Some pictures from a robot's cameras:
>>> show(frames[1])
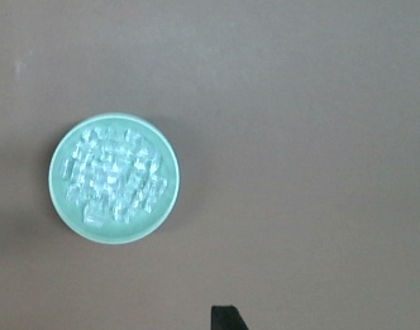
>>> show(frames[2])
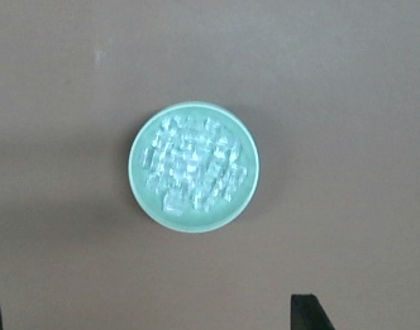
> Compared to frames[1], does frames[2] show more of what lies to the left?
Yes.
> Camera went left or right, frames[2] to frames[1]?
Right.
